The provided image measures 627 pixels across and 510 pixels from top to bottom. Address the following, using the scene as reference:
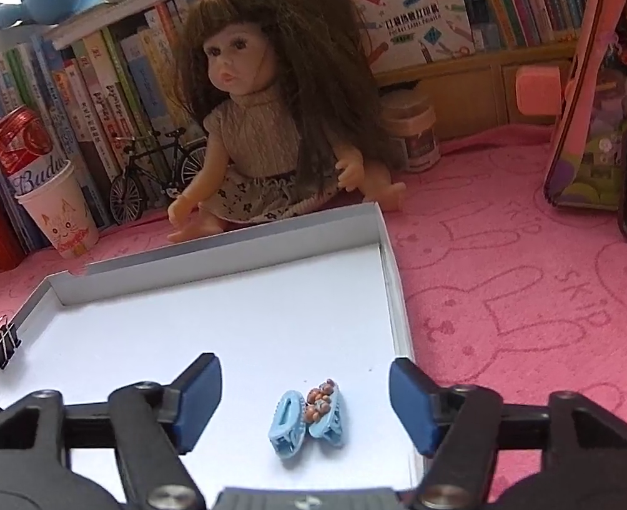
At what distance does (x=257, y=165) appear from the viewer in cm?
42.5

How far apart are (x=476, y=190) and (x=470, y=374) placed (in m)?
0.205

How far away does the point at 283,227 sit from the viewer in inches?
13.51

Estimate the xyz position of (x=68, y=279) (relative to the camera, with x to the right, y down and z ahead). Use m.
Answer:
(-0.219, 0.022, 0.377)

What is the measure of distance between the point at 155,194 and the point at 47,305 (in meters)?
0.202

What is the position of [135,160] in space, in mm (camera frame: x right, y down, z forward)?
(-211, -112, 519)

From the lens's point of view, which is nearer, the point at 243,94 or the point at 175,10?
the point at 243,94

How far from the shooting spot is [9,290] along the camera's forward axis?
47.5cm

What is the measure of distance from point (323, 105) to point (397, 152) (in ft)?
0.290

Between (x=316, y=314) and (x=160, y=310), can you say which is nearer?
(x=316, y=314)

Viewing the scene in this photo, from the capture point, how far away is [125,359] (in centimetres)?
30.0

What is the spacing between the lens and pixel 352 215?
336mm

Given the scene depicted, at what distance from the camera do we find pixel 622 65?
24.5cm

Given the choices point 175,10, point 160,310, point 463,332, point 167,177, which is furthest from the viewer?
point 167,177

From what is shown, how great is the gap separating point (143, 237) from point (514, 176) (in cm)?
38.1

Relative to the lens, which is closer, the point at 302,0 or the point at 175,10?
the point at 302,0

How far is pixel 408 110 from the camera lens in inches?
16.36

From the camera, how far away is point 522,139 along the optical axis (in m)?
0.437

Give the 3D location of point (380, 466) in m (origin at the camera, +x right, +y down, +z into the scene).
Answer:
(0.029, 0.092, 0.188)

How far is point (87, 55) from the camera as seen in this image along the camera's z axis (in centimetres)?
46.9

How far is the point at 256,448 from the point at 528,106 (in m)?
0.311

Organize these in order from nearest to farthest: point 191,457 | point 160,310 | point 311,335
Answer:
point 191,457 → point 311,335 → point 160,310

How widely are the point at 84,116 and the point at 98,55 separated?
0.076 m
